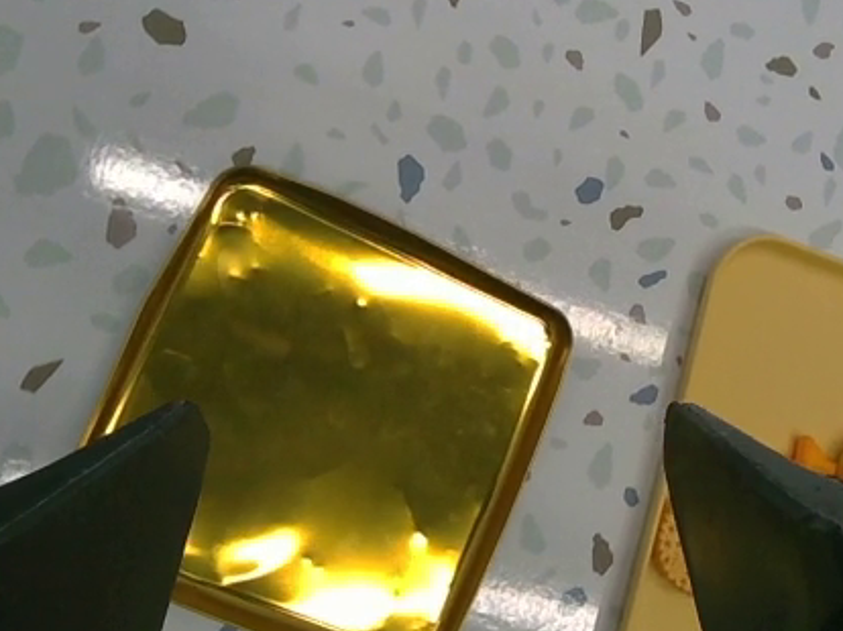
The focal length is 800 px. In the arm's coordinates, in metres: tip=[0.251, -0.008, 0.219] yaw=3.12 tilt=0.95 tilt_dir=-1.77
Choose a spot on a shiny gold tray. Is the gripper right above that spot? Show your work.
Shiny gold tray: at (369, 379)
Where the gripper would land: (334, 380)
Offset right in the image ≈ 0.015 m
Offset up in the image ≈ 0.000 m
Image right, in the arm's axes = (cos(yaw), sin(yaw)) = (cos(3.12), sin(3.12)) = (-1.000, 0.022)
Image up, in the arm's axes = (-sin(yaw), cos(yaw)) = (-0.022, -1.000)
Move = offset right * image right + offset up * image up = 0.015 * (-1.000, 0.022) + 0.000 * (-0.022, -1.000) = (-0.015, 0.000) m
New position = tip + move = (0.251, -0.008) + (-0.015, 0.000) = (0.236, -0.008) m
Distance to move = sqrt((-0.015)^2 + 0.000^2) = 0.015 m
Lined up (within 0.02 m)? 0.015 < 0.02, so yes
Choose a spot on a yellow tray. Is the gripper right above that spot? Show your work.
Yellow tray: at (813, 345)
Where the gripper would land: (334, 380)
Offset right in the image ≈ 0.247 m
Offset up in the image ≈ 0.016 m
Image right, in the arm's axes = (cos(yaw), sin(yaw)) = (cos(3.12), sin(3.12)) = (-1.000, 0.022)
Image up, in the arm's axes = (-sin(yaw), cos(yaw)) = (-0.022, -1.000)
Move = offset right * image right + offset up * image up = 0.247 * (-1.000, 0.022) + 0.016 * (-0.022, -1.000) = (-0.247, -0.011) m
New position = tip + move = (0.251, -0.008) + (-0.247, -0.011) = (0.004, -0.019) m
Distance to move = sqrt((-0.247)^2 + (-0.011)^2) = 0.247 m
Lined up (within 0.02 m)? 0.247 >= 0.02, so no
